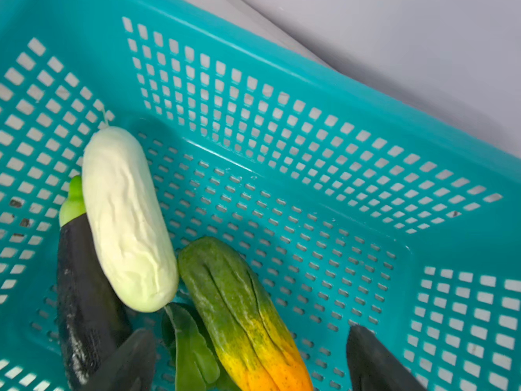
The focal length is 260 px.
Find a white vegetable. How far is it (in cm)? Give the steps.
Pixel: (131, 234)
Edges: (99, 131), (153, 311)
Size in pixels = sqrt((153 - 99)**2 + (311 - 131)**2) = 188 px
True size ~ 12.5 cm
Distance = focal length * true size / size in pixels = 260 * 12.5 / 188 = 17.3 cm
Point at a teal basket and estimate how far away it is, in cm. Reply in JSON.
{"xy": [396, 230], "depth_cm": 22.4}
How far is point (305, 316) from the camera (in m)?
0.22
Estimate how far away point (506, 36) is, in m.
0.17
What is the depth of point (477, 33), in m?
0.18
